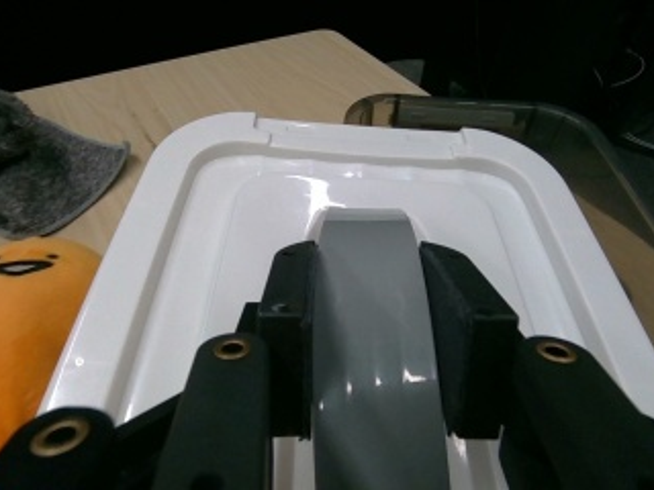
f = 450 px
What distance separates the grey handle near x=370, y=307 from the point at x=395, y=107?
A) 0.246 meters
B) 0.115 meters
A
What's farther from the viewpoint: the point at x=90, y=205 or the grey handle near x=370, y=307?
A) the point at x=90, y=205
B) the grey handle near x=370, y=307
A
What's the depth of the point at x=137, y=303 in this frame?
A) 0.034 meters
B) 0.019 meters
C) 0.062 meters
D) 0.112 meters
D
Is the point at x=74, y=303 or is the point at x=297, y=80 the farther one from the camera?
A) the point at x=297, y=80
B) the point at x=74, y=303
A
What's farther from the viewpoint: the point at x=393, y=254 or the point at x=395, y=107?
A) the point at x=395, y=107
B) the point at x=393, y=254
A
